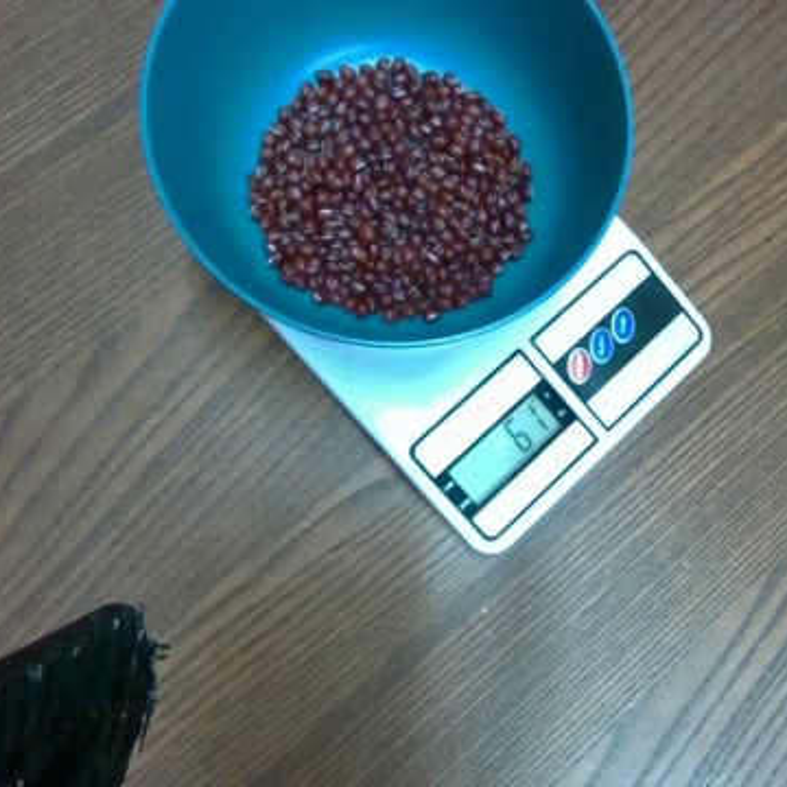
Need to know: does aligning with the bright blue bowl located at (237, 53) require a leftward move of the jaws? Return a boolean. true
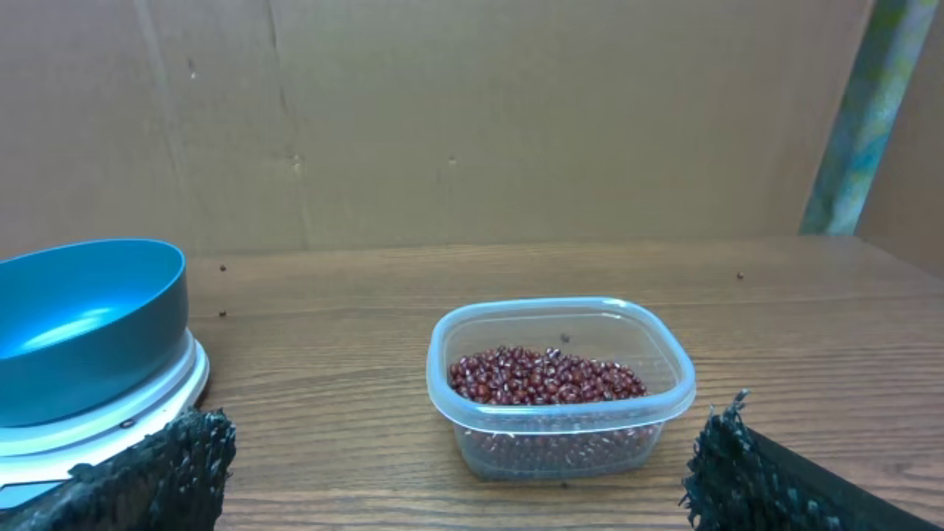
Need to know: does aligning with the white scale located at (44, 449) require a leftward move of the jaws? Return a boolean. true
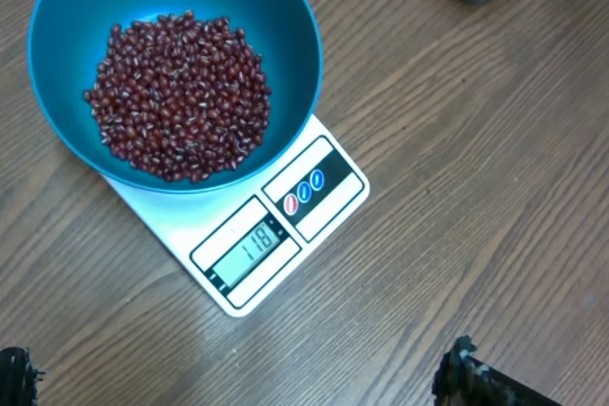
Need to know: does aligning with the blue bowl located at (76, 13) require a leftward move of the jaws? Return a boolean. true
